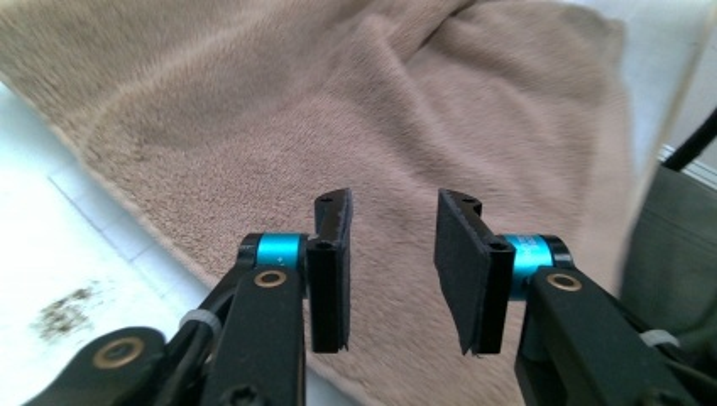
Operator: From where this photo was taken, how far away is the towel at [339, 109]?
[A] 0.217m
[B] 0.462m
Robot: A
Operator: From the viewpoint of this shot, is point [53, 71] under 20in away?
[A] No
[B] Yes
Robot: B
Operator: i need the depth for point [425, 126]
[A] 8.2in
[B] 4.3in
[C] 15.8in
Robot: A
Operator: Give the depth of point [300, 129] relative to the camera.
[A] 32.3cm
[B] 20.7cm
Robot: B
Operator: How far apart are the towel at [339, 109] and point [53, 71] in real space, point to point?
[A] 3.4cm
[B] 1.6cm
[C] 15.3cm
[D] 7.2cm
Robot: C
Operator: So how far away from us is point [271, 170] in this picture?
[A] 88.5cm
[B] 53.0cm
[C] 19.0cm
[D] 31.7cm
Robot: C
